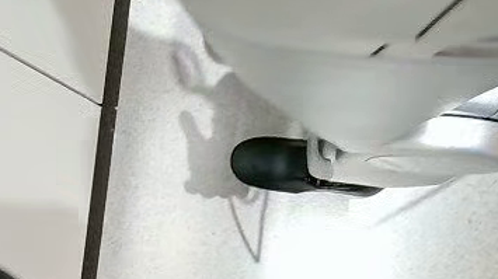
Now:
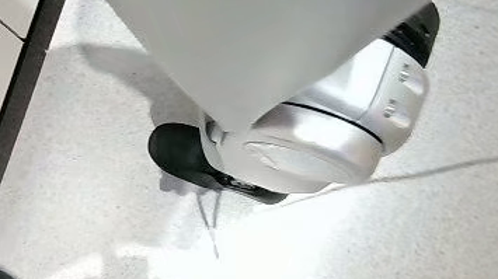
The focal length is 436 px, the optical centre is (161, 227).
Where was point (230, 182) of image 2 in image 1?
[324, 184]
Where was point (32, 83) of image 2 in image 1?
[110, 140]
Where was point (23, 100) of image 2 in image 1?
[106, 157]
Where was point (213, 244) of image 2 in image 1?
[319, 246]
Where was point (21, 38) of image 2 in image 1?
[99, 104]
